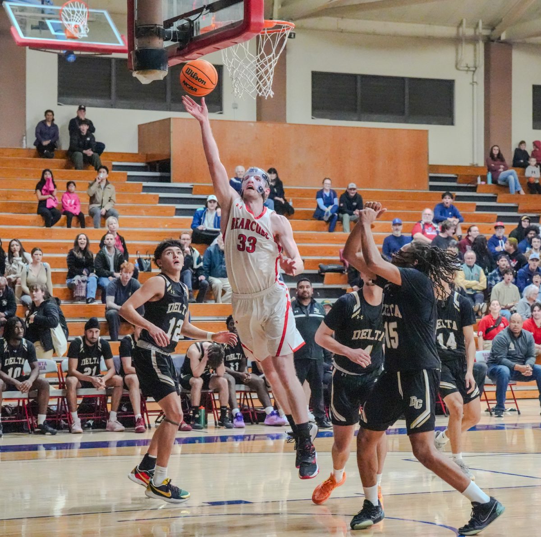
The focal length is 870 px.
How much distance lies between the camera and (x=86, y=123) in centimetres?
1895

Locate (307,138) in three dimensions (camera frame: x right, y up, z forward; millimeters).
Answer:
(891, 3106, 20875)

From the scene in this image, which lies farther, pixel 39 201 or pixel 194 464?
pixel 39 201

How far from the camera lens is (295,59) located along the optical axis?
22.6 m

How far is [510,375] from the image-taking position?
13047 millimetres

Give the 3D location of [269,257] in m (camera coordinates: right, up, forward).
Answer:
(0.00, 0.08, 6.22)

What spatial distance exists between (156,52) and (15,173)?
11.3m

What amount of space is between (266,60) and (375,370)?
9428 millimetres

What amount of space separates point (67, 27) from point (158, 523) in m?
8.28

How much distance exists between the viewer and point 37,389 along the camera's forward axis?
36.7 feet

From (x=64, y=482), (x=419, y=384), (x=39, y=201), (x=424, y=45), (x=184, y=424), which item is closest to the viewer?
(x=419, y=384)

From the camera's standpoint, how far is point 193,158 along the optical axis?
19.8m

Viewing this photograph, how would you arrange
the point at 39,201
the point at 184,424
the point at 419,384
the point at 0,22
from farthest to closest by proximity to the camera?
the point at 0,22
the point at 39,201
the point at 184,424
the point at 419,384

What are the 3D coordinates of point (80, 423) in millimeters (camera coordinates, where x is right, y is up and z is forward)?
(-2464, -2008, 11297)

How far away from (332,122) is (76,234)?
375 inches

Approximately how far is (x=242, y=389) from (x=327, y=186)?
7467 mm

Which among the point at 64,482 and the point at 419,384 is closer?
the point at 419,384

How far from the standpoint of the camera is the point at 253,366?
40.6ft

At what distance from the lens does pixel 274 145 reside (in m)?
20.5

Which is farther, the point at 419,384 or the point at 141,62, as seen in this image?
the point at 141,62

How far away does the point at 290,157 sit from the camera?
20.7 metres

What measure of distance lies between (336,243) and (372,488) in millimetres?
12394

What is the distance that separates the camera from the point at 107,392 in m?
11.6
